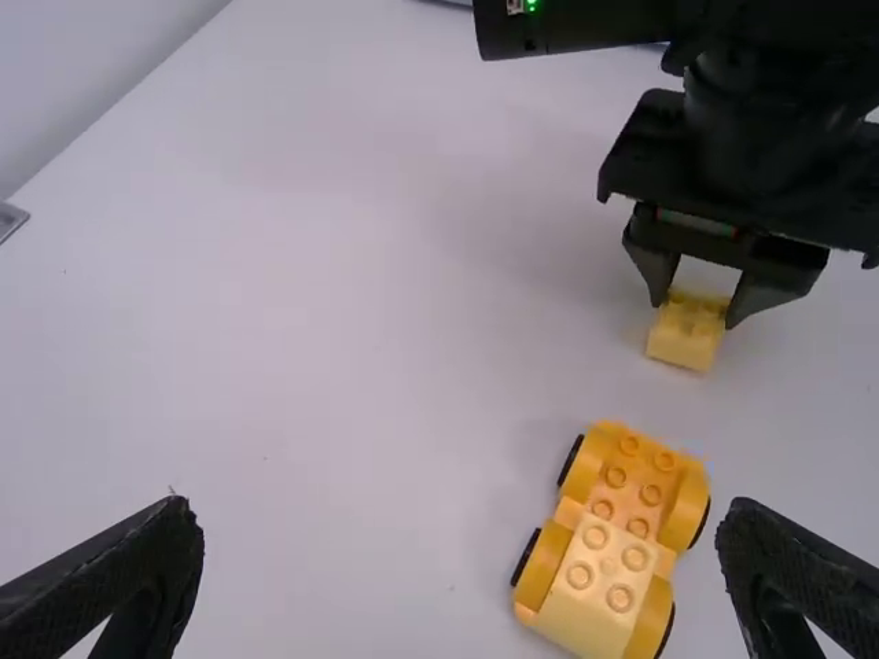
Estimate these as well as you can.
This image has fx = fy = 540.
In camera coordinates, the yellow block @ (x=684, y=341) has a depth of 268 millimeters.
To fit around the yellow block @ (x=684, y=341), the fingers should spread 32 millimeters.
Relative to the camera, the paler brick @ (x=592, y=586) sits at a depth of 198 millimeters.
